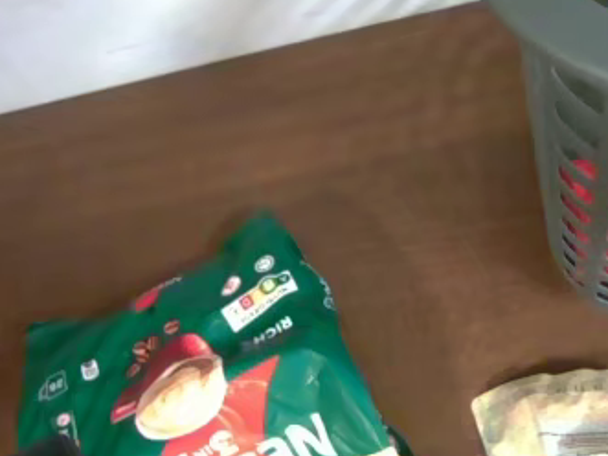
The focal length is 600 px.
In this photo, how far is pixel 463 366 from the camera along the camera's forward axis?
38.0 cm

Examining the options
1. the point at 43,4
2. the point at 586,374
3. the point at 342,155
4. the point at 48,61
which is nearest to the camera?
the point at 586,374

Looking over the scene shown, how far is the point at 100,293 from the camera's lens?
1.641ft

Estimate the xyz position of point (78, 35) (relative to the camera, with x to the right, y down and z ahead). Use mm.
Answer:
(-194, -168, 569)

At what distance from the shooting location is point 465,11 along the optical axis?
1.748 ft

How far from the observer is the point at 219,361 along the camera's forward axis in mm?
354

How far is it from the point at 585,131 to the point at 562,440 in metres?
0.19

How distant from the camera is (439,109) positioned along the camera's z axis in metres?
0.49

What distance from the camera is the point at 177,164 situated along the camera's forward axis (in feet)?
1.78

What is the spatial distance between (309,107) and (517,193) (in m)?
0.20

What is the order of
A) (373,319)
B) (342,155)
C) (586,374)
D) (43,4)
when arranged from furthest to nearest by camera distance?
(43,4) > (342,155) > (373,319) > (586,374)

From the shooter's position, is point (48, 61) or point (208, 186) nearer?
point (208, 186)

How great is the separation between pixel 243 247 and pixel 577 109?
26.7 cm

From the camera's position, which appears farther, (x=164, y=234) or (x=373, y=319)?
(x=164, y=234)

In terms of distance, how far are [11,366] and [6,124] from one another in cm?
26.0

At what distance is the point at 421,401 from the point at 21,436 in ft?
0.80

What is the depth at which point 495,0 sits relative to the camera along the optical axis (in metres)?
0.15

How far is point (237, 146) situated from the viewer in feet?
1.75

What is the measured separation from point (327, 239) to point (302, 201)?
1.73 inches

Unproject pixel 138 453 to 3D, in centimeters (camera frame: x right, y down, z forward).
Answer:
(-8.9, 12.4, 33.9)

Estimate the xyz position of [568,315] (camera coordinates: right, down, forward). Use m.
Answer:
(0.176, 0.058, 0.373)

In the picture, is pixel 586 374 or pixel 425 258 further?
pixel 425 258

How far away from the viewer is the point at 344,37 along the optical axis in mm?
561
